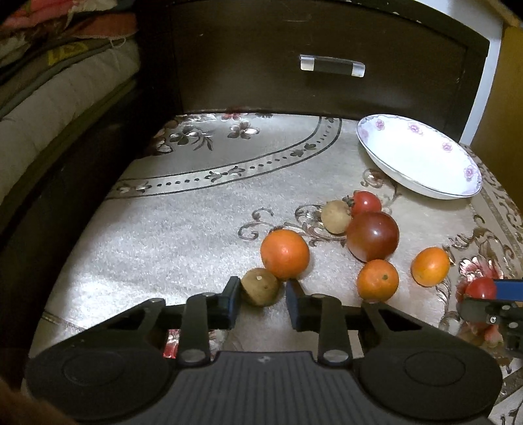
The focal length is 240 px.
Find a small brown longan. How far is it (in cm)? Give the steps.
Position in the image: (260, 286)
Edges: (244, 274), (276, 301)
Span in the image = sqrt((276 - 244)**2 + (301 - 274)**2) = 42 px
Real span ~ 2.7 cm
Depth = focal length * real span / span in the image = 240 * 2.7 / 42 = 15.4 cm
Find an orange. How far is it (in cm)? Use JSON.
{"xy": [285, 254], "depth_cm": 15.2}
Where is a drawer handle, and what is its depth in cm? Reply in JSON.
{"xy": [331, 66], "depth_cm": 26.2}
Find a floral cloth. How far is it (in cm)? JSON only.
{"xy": [182, 229], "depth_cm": 20.2}
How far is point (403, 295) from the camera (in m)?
0.16
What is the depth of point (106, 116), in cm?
24.0
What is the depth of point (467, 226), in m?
0.20
